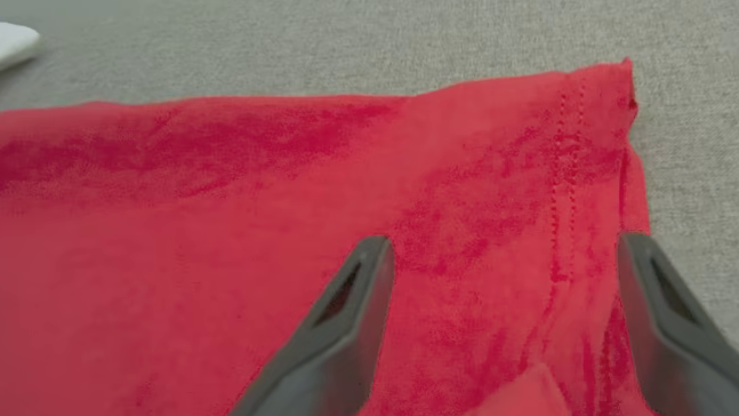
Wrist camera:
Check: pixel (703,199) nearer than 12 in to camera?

yes

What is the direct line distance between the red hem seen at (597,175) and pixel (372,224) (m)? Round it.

Estimated: 0.06 m.

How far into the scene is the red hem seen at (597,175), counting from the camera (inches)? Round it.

It's roughly 6 in from the lens.

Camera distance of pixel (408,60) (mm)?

Maybe 214 mm.

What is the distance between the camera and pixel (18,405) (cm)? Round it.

Roughly 15 cm.

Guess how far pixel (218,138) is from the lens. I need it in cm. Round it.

Its depth is about 19 cm.

